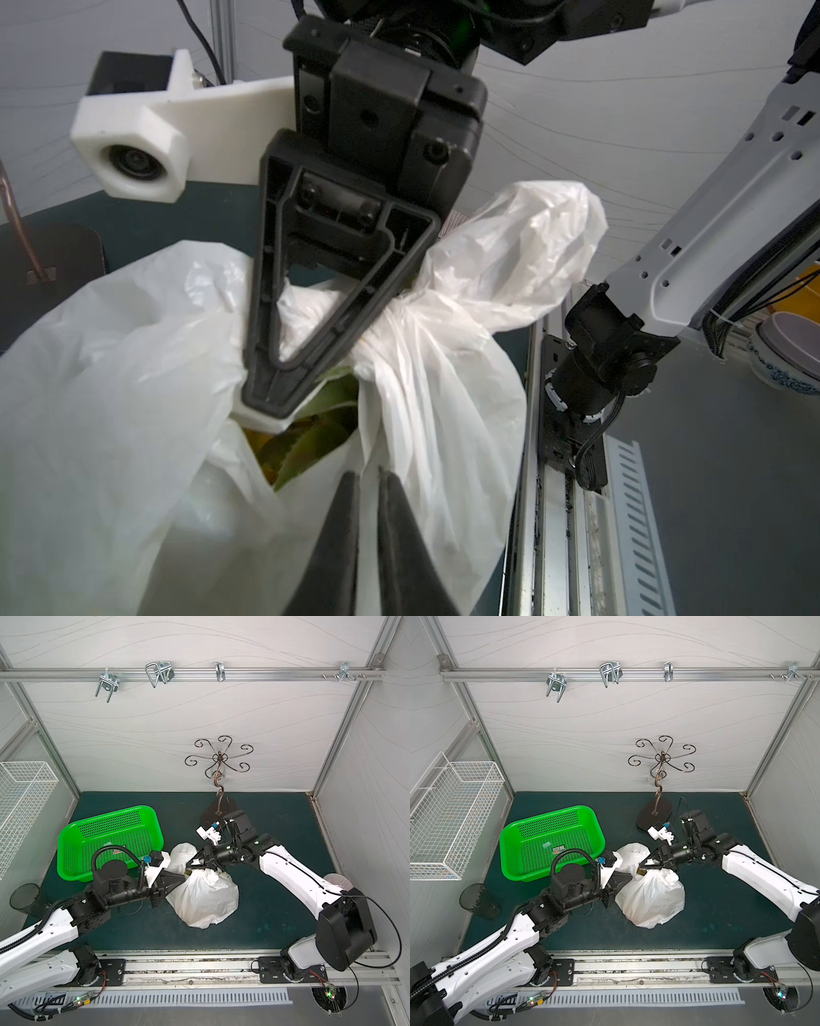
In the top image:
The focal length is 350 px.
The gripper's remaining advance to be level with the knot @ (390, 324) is thirty-one millimetres.
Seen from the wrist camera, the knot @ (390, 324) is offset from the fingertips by six millimetres to the right.
